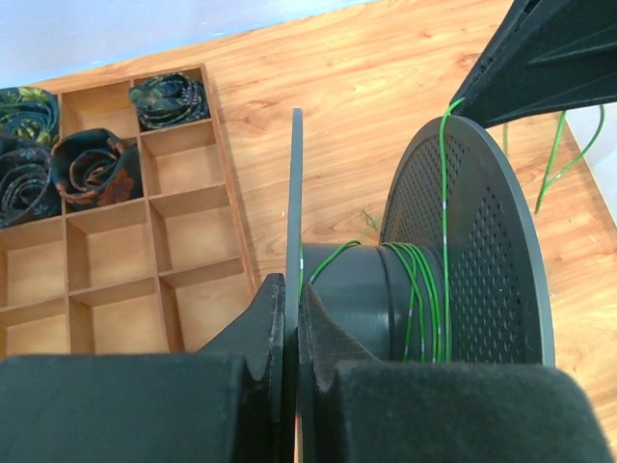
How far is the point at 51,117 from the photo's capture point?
45.8 cm

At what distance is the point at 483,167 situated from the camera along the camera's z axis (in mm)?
143

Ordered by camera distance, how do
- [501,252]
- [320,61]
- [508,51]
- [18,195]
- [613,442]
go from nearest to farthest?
[501,252] < [508,51] < [613,442] < [18,195] < [320,61]

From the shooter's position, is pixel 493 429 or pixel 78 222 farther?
pixel 78 222

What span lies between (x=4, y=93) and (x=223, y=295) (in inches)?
13.28

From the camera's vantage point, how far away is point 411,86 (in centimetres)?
55.6

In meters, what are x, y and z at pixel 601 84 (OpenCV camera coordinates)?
(0.114, -0.058, 0.166)

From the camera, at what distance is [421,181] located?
19.6 centimetres

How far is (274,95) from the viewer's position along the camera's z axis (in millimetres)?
543

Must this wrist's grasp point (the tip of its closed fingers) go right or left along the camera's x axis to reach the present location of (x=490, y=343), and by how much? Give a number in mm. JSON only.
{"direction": "right", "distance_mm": 63}

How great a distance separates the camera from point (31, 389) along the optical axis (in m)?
0.031

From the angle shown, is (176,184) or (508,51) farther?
(176,184)

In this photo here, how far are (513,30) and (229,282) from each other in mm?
342

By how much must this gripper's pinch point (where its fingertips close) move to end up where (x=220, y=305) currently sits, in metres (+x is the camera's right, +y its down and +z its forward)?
(-0.085, 0.056, 0.274)

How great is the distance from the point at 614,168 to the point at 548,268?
13.8 cm

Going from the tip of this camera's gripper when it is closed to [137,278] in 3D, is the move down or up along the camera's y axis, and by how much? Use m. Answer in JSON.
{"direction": "down", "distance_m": 0.025}

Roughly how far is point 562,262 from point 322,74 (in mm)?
369

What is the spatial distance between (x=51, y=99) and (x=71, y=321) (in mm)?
257

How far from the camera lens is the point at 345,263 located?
17.2 cm

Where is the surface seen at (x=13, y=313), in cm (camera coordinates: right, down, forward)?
(-27.9, 7.8, 37.9)

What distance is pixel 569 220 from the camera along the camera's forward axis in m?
0.481

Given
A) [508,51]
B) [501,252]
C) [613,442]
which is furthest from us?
[613,442]

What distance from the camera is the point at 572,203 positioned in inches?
19.29

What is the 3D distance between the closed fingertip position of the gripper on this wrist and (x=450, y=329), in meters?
0.062

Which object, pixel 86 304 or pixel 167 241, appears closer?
pixel 86 304

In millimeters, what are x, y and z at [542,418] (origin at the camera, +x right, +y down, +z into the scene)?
(18, 14, 32)

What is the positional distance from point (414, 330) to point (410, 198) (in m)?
0.073
